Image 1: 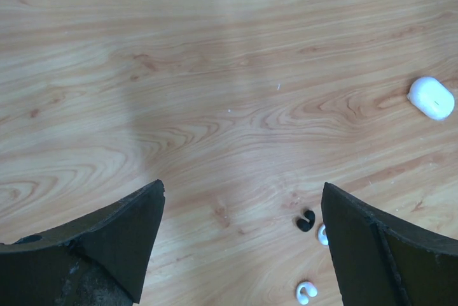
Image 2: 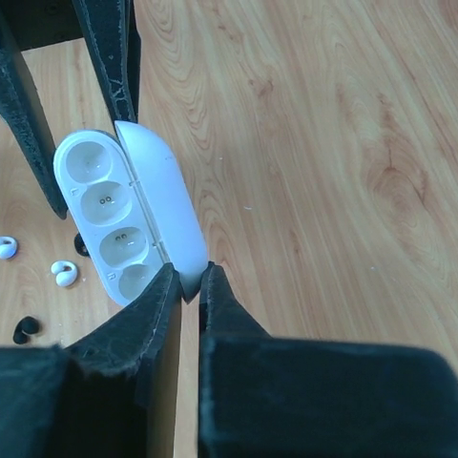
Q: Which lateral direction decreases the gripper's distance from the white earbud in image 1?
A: Right
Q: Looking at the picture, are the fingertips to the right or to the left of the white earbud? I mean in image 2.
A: Right
